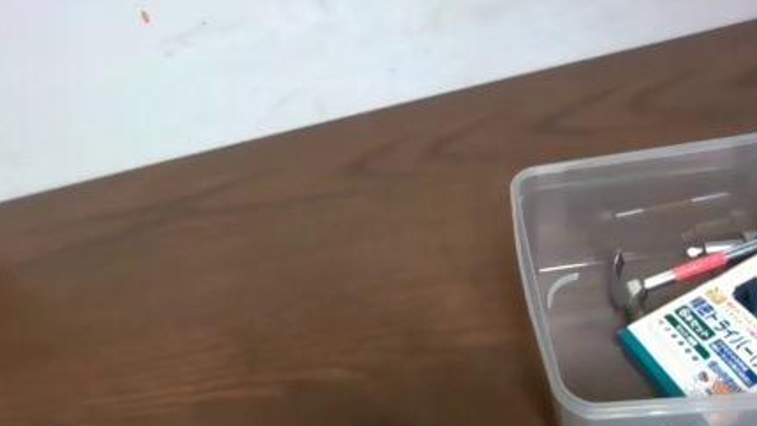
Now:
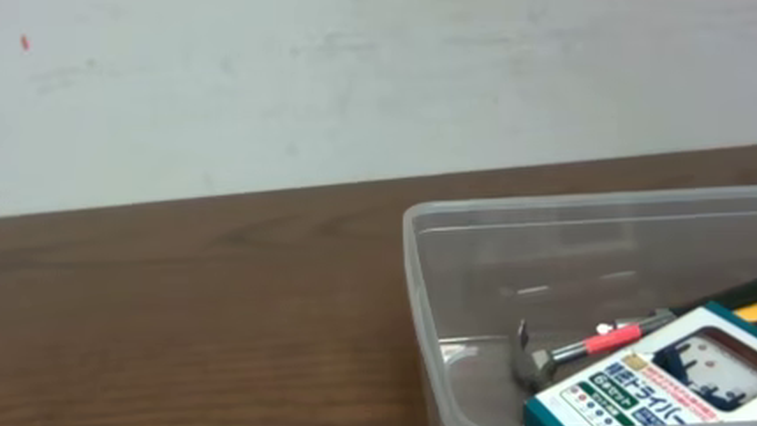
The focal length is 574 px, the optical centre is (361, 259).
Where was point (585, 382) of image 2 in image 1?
[670, 315]
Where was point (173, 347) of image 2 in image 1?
[326, 286]
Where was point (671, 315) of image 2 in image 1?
out of view
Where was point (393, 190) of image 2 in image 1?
[495, 97]
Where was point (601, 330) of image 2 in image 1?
[691, 253]
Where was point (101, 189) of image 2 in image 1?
[229, 130]
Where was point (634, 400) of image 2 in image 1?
[712, 332]
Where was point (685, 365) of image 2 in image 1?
out of view
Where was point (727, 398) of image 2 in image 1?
out of view
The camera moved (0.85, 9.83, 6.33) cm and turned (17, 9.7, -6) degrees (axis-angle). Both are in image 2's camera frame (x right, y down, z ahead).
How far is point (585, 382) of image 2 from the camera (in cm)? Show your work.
In image 1: (670, 315)
Lens distortion: small
Without the rotation = (670, 315) rotated by (-17, -9.7, 6) degrees = (557, 515)
Disparity in y = 515 − 382 = 133 px
Pixels from centre = 515 − 259 = 256 px
Depth = (focal length × move down − pixels from centre × move ahead) / disparity = (574 × 9.83 − 256 × 6.33) / 133 = (5642.42 − 1620.48) / 133 = 4021.94 / 133 = 30.2 cm
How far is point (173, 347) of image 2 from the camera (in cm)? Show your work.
In image 1: (326, 286)
Lens distortion: small
Without the rotation = (326, 286) rotated by (-17, -9.7, 6) degrees = (208, 458)
Disparity in y = 458 − 347 = 111 px
Pixels from centre = 458 − 259 = 199 px
Depth = (focal length × move down − pixels from centre × move ahead) / disparity = (574 × 9.83 − 199 × 6.33) / 111 = (5642.42 − 1259.67) / 111 = 4382.75 / 111 = 39.5 cm
